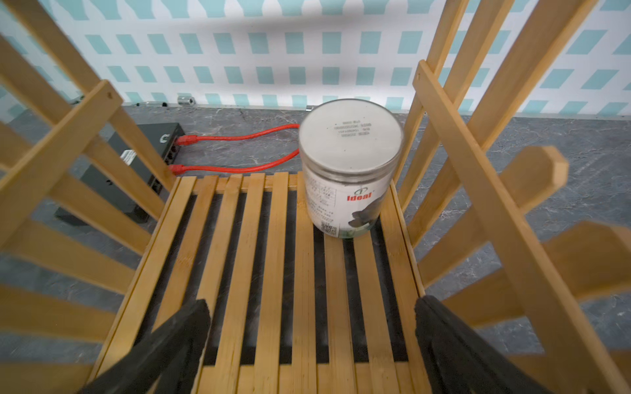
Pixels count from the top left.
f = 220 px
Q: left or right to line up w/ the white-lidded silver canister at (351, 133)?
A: Right
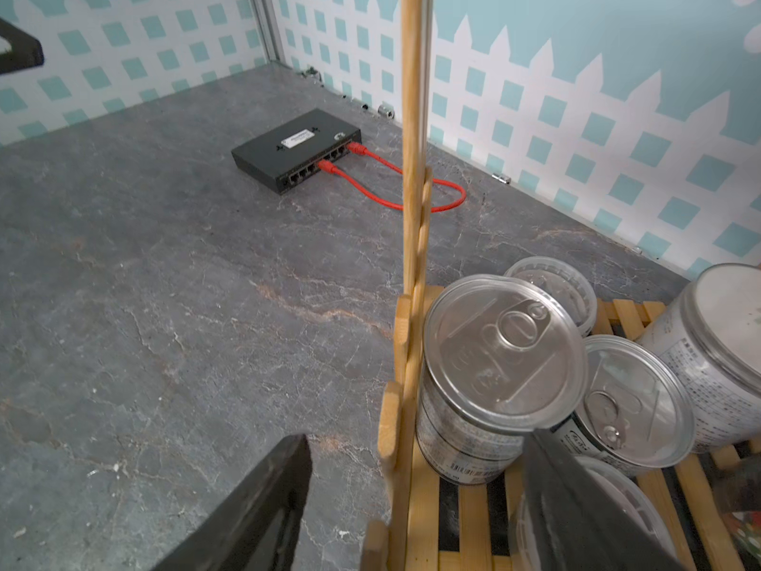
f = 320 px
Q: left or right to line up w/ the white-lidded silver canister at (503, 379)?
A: Right
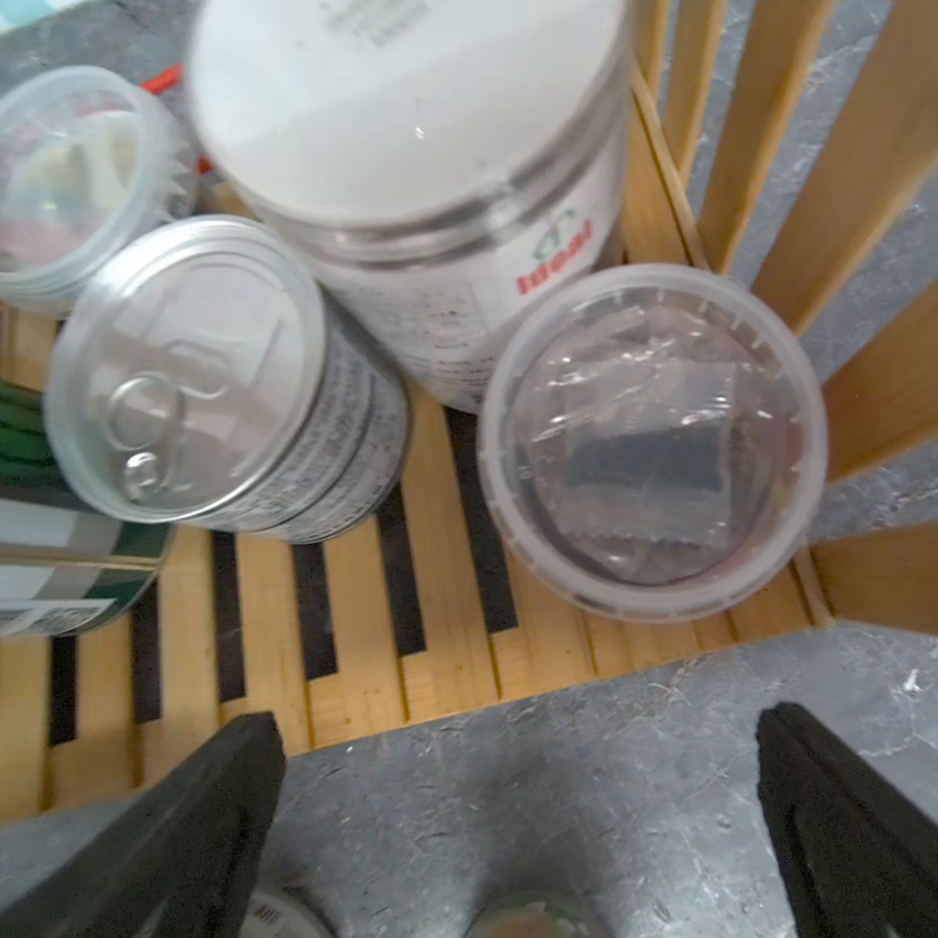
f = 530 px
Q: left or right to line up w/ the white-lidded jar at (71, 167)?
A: Left
